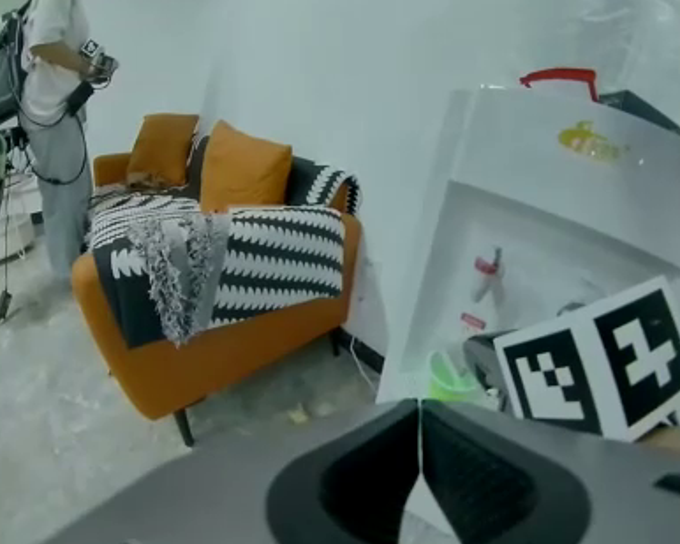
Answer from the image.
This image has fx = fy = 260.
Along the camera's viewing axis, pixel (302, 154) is 0.925 m out.
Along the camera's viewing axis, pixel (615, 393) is 0.062 m out.
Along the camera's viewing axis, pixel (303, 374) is 0.910 m out.
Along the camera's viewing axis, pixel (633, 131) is 0.109 m out.
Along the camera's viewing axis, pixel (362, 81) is 0.677 m out.
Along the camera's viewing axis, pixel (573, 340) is 0.080 m out.
